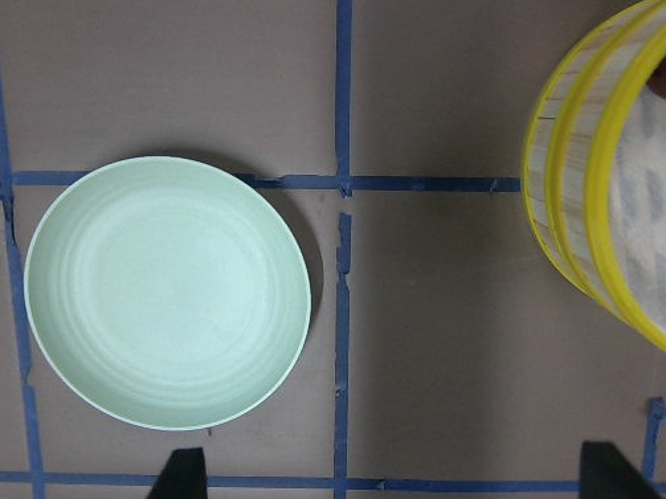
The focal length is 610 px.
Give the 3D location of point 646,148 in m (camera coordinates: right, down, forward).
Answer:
(0.184, -0.059, 0.357)

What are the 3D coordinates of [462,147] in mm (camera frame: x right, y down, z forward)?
(92, -72, 433)

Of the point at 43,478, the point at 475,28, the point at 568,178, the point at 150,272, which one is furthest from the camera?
the point at 43,478

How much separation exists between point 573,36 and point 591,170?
0.484 feet

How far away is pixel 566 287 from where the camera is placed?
17.86 inches

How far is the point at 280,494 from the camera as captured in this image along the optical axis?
1.633ft

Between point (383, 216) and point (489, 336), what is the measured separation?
123mm

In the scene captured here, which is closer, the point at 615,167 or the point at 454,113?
the point at 615,167

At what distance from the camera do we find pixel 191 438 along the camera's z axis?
1.604 ft

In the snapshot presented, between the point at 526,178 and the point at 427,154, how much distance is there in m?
0.07

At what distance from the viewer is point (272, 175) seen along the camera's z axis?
1.449 feet

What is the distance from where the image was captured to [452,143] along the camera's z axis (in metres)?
0.43

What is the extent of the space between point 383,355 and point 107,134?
0.848ft

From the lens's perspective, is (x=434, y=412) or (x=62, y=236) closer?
(x=62, y=236)

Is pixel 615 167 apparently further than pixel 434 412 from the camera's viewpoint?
No

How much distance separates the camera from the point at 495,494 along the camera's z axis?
493mm

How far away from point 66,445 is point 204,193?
0.24m

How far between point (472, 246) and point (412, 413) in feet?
0.46

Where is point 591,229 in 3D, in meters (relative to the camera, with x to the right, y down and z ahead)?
(0.136, -0.010, 0.322)

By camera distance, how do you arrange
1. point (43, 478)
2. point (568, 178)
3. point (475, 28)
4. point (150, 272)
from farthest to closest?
point (43, 478) → point (150, 272) → point (475, 28) → point (568, 178)

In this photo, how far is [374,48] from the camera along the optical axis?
0.42 meters

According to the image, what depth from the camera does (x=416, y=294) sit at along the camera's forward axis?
0.46m

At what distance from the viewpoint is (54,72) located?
42.9 centimetres
